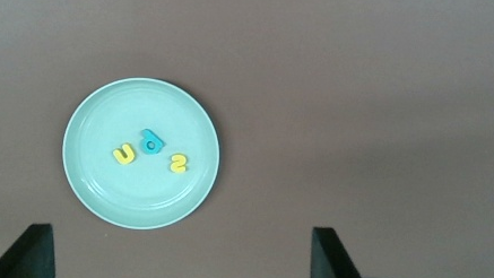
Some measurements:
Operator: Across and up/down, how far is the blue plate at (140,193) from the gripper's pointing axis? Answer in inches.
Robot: Left by 3.3 in, then down by 5.6 in
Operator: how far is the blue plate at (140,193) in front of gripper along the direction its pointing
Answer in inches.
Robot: Roughly 16.0 in
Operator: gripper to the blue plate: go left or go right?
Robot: Left
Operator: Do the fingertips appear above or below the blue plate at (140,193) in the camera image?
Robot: Below
